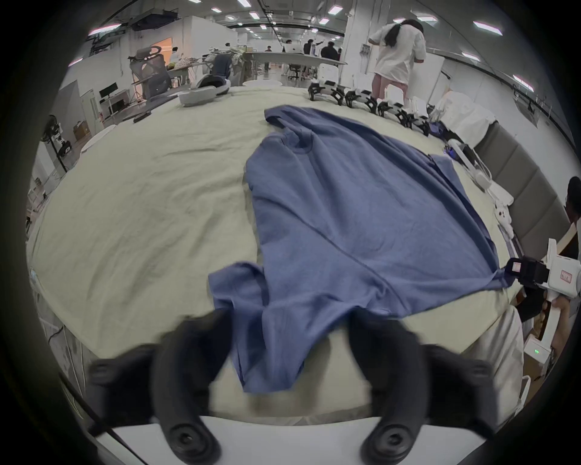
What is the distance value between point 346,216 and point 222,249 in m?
0.14

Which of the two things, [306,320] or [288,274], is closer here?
[306,320]

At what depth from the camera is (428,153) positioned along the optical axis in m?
0.44

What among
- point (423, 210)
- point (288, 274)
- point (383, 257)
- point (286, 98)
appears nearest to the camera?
point (288, 274)

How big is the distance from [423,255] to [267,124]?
39.1cm

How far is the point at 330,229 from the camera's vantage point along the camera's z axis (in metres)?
0.17

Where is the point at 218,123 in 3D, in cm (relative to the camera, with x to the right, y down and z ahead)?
(-17.4, -26.1, 33.4)

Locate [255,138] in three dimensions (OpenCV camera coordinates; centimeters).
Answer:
(-6.8, -18.0, 29.1)

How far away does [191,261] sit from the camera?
142 mm

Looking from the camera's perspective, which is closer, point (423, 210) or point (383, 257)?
point (383, 257)

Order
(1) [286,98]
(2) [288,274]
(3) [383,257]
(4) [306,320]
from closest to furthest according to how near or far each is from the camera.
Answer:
(4) [306,320]
(2) [288,274]
(3) [383,257]
(1) [286,98]

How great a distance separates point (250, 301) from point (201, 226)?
0.10 metres

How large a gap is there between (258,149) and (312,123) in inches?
6.08

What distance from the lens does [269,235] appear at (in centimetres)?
15.9

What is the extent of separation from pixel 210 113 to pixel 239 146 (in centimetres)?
27.1

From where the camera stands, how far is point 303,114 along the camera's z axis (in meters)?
0.33

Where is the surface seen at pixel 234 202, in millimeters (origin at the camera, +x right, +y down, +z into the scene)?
(-66, -35, 190)

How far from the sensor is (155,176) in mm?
210

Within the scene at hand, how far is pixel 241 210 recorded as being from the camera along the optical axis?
18.4cm

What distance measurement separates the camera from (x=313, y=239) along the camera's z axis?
159 millimetres

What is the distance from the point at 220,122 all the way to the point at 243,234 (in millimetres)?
346

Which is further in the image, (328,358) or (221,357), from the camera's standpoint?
(328,358)

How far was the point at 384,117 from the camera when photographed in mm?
615
